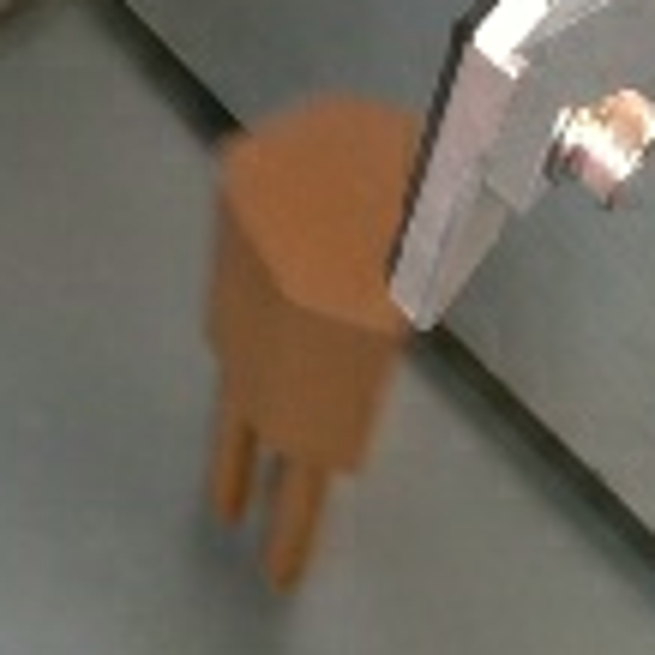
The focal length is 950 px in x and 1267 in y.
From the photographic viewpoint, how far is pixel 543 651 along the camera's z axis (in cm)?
25.7

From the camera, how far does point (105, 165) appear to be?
29.8 cm

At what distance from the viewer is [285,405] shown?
0.184 meters

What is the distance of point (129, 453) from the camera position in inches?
10.14

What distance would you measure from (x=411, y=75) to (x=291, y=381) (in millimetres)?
125

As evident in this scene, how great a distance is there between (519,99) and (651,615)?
7.47 inches

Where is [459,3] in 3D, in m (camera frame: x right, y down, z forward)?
(0.037, -0.070, 0.277)

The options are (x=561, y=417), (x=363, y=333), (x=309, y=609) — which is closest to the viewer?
(x=363, y=333)

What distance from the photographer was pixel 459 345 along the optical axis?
29.2 centimetres

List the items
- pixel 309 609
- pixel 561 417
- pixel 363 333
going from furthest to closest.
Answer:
pixel 561 417 → pixel 309 609 → pixel 363 333

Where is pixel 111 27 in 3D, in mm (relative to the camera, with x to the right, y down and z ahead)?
(-77, -81, 325)

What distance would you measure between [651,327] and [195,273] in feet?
0.411

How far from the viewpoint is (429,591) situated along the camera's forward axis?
25.8cm

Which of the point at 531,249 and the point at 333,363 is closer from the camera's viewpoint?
the point at 333,363

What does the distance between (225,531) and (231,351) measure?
72 mm

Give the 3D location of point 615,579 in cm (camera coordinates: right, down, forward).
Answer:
(7.3, 4.9, 26.9)

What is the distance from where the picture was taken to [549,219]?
0.886 ft

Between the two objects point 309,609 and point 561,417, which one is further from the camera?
point 561,417

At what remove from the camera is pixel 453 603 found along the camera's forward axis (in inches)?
10.13

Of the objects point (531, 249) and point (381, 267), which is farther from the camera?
point (531, 249)

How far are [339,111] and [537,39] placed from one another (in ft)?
0.291

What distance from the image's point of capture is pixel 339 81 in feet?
0.947

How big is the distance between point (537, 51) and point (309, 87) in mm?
197
